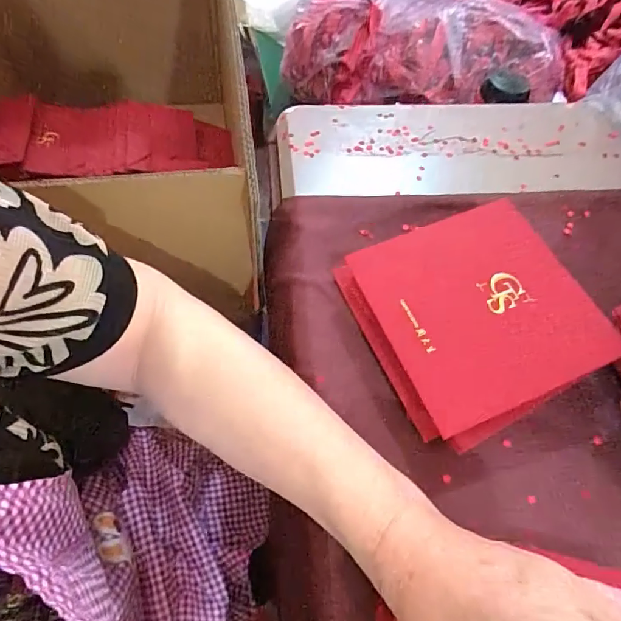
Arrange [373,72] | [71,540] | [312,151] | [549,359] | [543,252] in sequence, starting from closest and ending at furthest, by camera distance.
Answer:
[71,540], [549,359], [543,252], [312,151], [373,72]

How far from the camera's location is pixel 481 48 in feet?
2.17

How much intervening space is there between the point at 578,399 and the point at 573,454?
3.7 cm

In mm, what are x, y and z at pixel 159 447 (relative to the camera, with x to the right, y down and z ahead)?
(-147, 133, 458)

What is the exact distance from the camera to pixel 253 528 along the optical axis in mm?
461

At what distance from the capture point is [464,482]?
11.94 inches

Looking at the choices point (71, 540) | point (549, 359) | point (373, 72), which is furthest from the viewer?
point (373, 72)

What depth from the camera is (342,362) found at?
13.43 inches

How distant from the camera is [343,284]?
350 mm

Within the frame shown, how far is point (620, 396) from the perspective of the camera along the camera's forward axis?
335mm

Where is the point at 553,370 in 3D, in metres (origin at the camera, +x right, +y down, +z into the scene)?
(0.155, 0.038, 0.307)

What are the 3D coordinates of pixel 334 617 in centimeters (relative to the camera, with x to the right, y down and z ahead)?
(2.6, 34.5, 53.5)

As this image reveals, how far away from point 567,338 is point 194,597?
35.8 cm

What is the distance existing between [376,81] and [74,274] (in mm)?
623

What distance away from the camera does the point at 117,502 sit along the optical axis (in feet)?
1.34

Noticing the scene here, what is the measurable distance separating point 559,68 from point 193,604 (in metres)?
0.84

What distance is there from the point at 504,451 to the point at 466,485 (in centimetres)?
3.6

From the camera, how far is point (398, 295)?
12.95 inches

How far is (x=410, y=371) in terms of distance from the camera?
306 mm

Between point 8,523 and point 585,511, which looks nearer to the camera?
point 8,523

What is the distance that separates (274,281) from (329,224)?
67 millimetres

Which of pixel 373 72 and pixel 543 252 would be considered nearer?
pixel 543 252

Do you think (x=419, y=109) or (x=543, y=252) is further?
(x=419, y=109)
